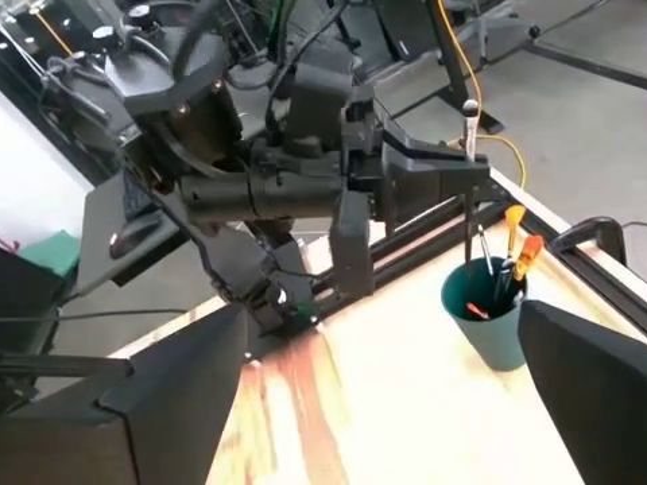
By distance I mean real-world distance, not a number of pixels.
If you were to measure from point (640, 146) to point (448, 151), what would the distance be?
6.386ft

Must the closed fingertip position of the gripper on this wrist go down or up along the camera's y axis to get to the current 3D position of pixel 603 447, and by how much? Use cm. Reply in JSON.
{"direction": "down", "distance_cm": 1.9}

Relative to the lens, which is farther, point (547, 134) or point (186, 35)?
point (547, 134)

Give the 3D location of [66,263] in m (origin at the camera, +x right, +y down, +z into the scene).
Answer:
(-1.896, 0.154, 3.333)

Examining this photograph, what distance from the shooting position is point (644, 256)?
4.576 feet

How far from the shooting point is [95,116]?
1.301 ft

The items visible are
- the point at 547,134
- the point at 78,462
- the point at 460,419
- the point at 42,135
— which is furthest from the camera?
the point at 42,135

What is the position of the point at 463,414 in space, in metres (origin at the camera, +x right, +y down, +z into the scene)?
(0.144, 0.176, 0.440)

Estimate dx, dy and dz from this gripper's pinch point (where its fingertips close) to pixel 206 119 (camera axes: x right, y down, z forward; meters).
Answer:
(-0.084, -0.089, 0.147)

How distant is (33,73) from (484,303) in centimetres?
374.5

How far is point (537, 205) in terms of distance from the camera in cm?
58.2

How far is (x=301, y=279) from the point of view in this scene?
2.224 ft

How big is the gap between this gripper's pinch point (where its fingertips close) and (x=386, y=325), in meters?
0.477

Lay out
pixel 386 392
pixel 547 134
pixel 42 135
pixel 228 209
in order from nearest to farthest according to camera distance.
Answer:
pixel 228 209 < pixel 386 392 < pixel 547 134 < pixel 42 135

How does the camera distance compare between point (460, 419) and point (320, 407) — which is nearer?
point (460, 419)

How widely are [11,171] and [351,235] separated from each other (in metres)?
3.841

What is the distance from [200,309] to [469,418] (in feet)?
1.715

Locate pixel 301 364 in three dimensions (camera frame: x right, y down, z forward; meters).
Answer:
(-0.029, 0.164, 0.593)

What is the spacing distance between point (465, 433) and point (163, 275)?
2.649m

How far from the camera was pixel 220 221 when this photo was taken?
12.32 inches

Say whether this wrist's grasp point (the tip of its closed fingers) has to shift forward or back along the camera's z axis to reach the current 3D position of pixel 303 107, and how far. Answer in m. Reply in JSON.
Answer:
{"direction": "forward", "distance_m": 0.154}

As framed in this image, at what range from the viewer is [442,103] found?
2769 mm

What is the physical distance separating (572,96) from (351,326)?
224.8 centimetres

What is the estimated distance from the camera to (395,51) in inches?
134.35

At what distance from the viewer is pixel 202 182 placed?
0.293 metres

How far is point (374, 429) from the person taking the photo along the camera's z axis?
1.563 ft

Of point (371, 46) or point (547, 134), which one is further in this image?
point (371, 46)
